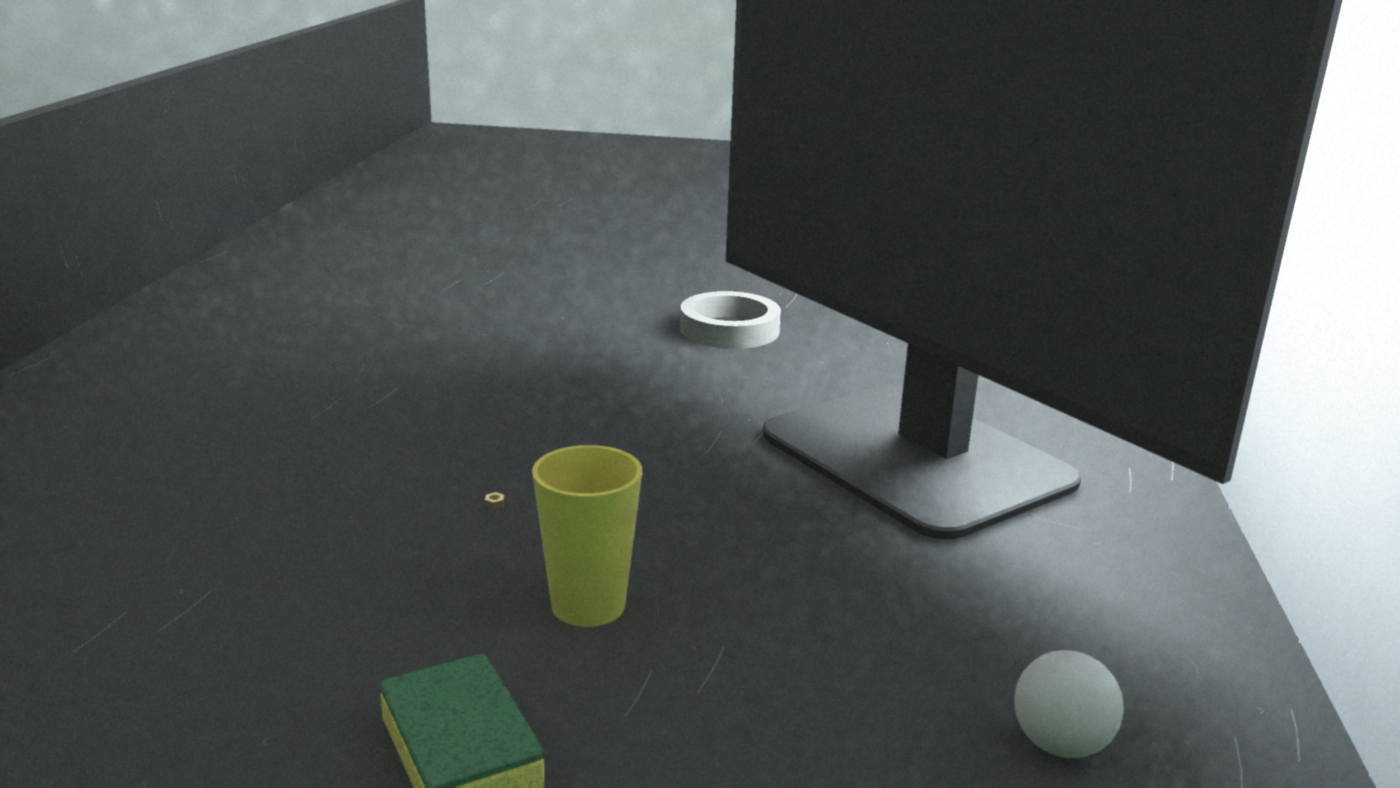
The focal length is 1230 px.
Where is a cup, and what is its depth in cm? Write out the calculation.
Position in the image: (587, 529)
Edge pixels: (583, 445), (608, 622)
Size in pixels = √((608 - 583)² + (622 - 445)²) = 179 px
True size ≈ 11.2 cm
Distance from the camera = focal length · true size / size in pixels = 1230 · 11.2 / 179 = 77.0 cm
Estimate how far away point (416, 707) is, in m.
0.650
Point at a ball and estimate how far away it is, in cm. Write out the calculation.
Position in the image: (1069, 704)
Edge pixels: (1032, 741), (1105, 667)
Size in pixels = √((1105 - 1032)² + (741 - 667)²) = 104 px
True size ≈ 5.5 cm
Distance from the camera = focal length · true size / size in pixels = 1230 · 5.5 / 104 = 65.0 cm
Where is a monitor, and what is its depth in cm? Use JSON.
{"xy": [1024, 222], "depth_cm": 84.5}
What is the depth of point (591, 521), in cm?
72.7
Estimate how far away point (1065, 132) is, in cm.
80.2
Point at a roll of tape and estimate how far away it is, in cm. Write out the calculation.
Position in the image: (730, 330)
Edge pixels: (681, 317), (779, 323)
Size in pixels = √((779 - 681)² + (323 - 317)²) = 98 px
True size ≈ 9.7 cm
Distance from the camera = focal length · true size / size in pixels = 1230 · 9.7 / 98 = 121.7 cm
